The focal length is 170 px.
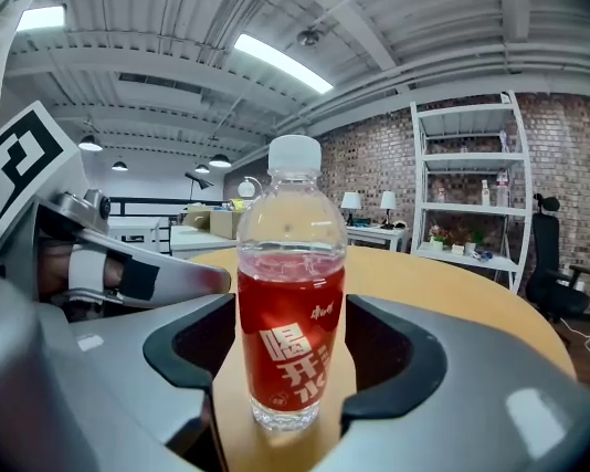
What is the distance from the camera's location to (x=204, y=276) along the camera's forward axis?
11.4cm

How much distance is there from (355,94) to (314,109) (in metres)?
0.879

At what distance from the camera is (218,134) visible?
3445 mm

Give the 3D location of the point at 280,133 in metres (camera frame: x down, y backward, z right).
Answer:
(-2.256, -3.224, -0.319)

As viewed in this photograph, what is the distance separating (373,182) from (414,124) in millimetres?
1072

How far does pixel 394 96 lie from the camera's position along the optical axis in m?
1.666

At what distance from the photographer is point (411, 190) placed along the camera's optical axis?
5.909 ft

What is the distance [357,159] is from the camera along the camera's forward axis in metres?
2.314

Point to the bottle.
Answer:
(291,300)

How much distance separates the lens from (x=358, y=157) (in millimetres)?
2295

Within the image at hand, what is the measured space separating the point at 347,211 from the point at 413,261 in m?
1.990

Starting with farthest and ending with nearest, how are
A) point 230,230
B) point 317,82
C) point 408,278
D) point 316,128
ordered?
point 316,128, point 317,82, point 230,230, point 408,278

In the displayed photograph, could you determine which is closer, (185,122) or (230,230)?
(230,230)

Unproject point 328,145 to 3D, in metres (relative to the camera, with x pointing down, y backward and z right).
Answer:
(-1.609, -2.677, 0.620)

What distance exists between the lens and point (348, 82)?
1.918 metres

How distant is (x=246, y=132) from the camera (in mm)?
3872

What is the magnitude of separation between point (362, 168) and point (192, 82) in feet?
9.267

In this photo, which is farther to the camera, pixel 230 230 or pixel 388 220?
pixel 388 220
